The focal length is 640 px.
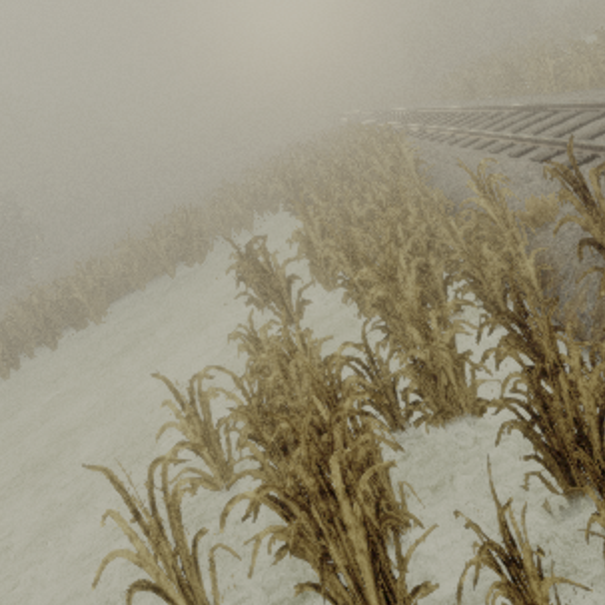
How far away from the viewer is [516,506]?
5.89m

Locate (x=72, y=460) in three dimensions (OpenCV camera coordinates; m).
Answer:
(-3.88, 2.52, 11.30)

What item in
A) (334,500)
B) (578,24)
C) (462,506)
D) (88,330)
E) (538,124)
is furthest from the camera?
(578,24)

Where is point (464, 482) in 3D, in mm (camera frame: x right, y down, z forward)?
(1461, 1556, 6436)

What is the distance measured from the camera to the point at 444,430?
265 inches

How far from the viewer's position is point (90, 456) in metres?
11.1

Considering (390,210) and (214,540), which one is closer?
(214,540)

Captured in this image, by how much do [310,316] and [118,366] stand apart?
5399mm

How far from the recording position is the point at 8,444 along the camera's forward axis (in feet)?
45.1

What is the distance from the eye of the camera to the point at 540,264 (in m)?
8.24

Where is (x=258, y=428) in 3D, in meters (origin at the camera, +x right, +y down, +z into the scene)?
(-0.38, 0.97, 5.55)

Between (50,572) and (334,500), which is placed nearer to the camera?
(334,500)

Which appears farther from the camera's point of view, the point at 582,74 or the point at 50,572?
the point at 582,74

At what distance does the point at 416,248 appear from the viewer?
32.3 feet

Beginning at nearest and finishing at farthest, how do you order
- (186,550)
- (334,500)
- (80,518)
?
(334,500) → (186,550) → (80,518)

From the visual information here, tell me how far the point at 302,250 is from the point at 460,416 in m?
5.80

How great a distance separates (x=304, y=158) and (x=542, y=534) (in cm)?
2243

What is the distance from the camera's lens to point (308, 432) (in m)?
4.54

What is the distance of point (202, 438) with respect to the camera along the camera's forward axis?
7.55m

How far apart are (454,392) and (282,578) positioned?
2.32 metres

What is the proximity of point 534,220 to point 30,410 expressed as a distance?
1206cm

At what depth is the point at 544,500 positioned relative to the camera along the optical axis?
581cm
